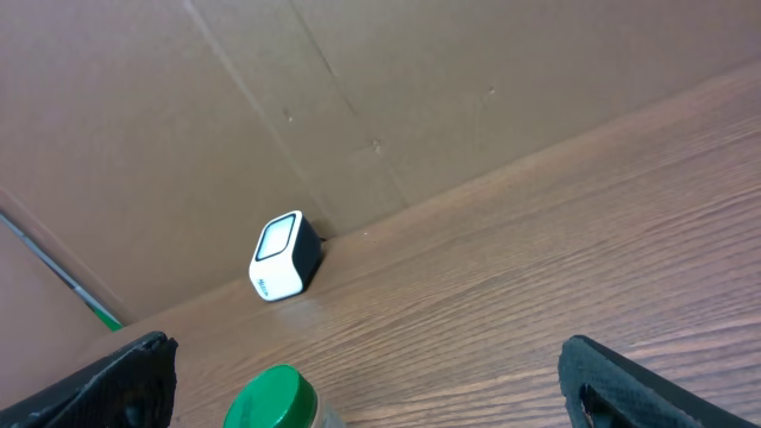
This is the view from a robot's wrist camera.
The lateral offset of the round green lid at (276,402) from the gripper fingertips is 7.2 cm left.
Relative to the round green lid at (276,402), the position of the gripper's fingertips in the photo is higher.
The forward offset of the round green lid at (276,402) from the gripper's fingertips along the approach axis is 11.8 cm.
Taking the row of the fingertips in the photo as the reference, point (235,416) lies below it.
